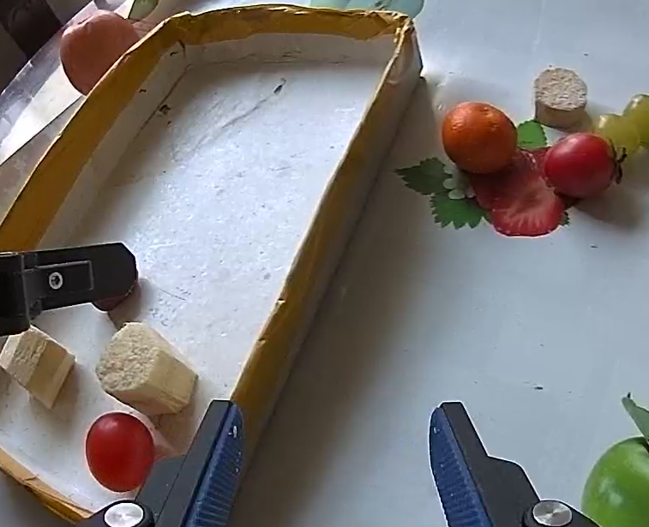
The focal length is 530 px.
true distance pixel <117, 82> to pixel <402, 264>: 22.8 cm
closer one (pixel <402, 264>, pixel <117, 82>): Pixel <402, 264>
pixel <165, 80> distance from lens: 35.0 cm
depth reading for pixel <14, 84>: 58.8 cm
